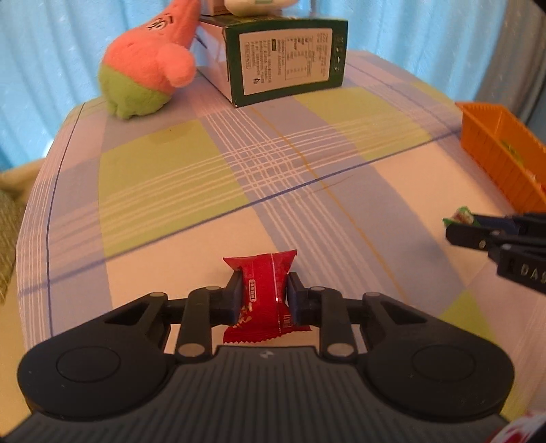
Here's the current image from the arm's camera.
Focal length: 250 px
(1) From this vantage point, how far off is the red snack packet @ (266, 286)?
(A) 0.139m
(B) 0.066m
Solution: A
(2) How far back from the lens is point (156, 87)?
(A) 0.168m
(B) 0.305m
Solution: B
(3) Tell me if point (453, 257) is nearer to the camera than 0.09m.
(A) No
(B) Yes
Solution: A
(4) Quick one: depth of point (60, 222)?
(A) 0.223m
(B) 0.400m
Solution: A
(5) Find the distance between point (205, 133) and the red snack packet @ (266, 286).
(A) 0.234m
(B) 0.150m
Solution: A
(6) What's the length of the vector from point (102, 162) to point (60, 222)?
(A) 0.100m
(B) 0.287m
(C) 0.170m
Solution: A
(7) what depth is point (275, 275) at
(A) 0.019m
(B) 0.037m
(C) 0.143m
(D) 0.073m
Solution: C
(8) Depth reading at point (205, 133)?
(A) 0.306m
(B) 0.484m
Solution: A
